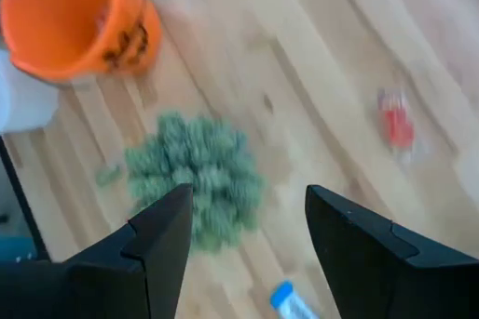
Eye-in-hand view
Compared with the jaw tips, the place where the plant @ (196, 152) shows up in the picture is higher.
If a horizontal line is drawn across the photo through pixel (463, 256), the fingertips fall above it.
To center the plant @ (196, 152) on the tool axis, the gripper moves 4.1 cm to the left and 4.7 cm down.
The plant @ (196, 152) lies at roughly 28.5 cm from the camera.
